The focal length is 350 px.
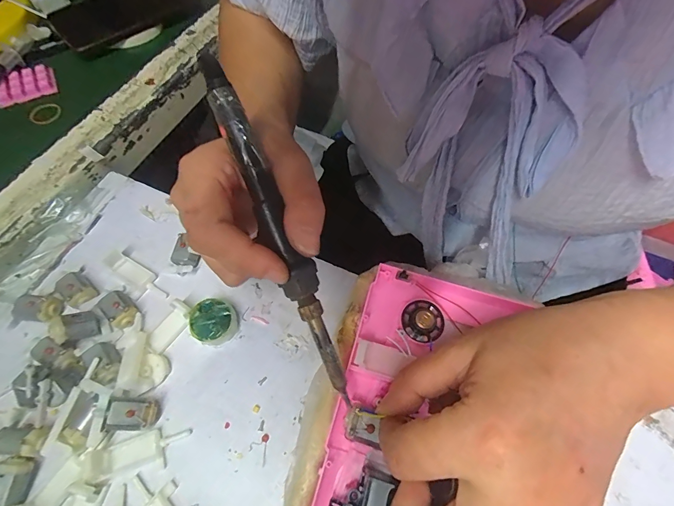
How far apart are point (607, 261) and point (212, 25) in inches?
20.53

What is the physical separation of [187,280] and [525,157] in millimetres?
261

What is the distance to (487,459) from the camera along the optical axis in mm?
130

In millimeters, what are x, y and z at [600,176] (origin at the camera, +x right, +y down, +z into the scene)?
(150, -43, 200)

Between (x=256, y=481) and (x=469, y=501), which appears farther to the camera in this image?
(x=256, y=481)

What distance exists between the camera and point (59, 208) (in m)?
0.315

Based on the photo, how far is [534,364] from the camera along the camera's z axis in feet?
0.469

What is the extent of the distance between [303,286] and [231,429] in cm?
13.0

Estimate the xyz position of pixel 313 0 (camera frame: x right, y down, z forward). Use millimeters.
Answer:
(-17, -179, 249)

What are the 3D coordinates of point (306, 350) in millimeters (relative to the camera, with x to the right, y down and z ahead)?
(-23, 74, 266)

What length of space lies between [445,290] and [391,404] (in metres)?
0.093

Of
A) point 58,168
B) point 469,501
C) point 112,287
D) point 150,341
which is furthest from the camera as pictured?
point 58,168

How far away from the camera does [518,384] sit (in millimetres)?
140

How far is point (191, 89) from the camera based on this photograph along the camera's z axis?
41.9 centimetres

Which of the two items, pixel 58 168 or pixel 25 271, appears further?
pixel 58 168

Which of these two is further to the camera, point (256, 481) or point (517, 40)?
point (256, 481)

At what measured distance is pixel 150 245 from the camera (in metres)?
0.307

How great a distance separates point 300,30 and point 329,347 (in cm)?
26.2

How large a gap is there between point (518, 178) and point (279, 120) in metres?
0.163

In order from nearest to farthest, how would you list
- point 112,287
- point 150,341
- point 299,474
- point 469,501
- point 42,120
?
point 469,501
point 299,474
point 150,341
point 112,287
point 42,120

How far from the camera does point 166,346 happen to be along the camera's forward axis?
264mm

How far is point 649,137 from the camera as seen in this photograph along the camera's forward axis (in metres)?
0.169

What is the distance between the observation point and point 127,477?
8.87 inches
